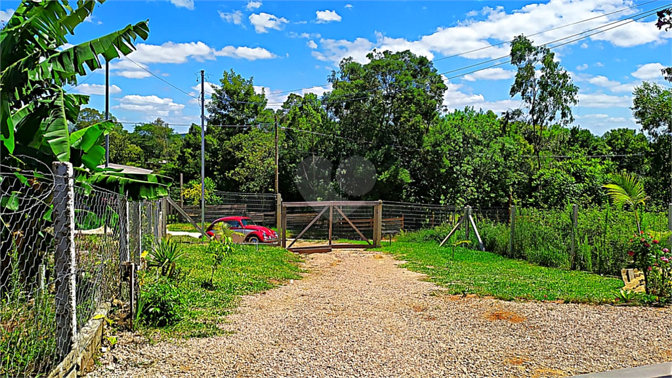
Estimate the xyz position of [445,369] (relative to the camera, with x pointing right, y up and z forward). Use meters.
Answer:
(1.00, -1.65, 4.80)

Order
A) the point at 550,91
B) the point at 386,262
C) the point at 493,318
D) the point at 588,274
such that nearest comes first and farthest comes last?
the point at 493,318 < the point at 588,274 < the point at 386,262 < the point at 550,91

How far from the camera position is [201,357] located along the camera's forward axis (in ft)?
16.6

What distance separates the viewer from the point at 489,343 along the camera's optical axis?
221 inches

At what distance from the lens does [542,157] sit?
27156 millimetres

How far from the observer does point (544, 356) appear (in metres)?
5.20

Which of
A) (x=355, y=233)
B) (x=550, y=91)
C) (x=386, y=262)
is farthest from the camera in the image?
(x=550, y=91)

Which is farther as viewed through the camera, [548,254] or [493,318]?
[548,254]

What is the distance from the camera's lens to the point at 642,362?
506 centimetres

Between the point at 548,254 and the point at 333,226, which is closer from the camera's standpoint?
the point at 548,254

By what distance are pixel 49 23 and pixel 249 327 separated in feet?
13.8

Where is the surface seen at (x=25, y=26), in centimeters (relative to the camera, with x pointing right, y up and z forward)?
(-336, 176, 571)

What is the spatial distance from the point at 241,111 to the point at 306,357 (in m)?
33.4

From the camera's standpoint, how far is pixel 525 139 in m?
34.2

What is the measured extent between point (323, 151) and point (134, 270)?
24094 mm

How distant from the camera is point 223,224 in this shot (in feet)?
35.5

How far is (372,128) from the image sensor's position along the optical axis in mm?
27203

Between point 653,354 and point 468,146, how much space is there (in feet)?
69.9

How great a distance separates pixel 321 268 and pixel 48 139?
8.43 metres

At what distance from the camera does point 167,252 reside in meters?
8.38

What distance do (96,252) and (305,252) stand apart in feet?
37.3

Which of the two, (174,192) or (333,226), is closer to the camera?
(333,226)

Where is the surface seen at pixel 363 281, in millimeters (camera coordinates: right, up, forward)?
(554, -1845, 10477)
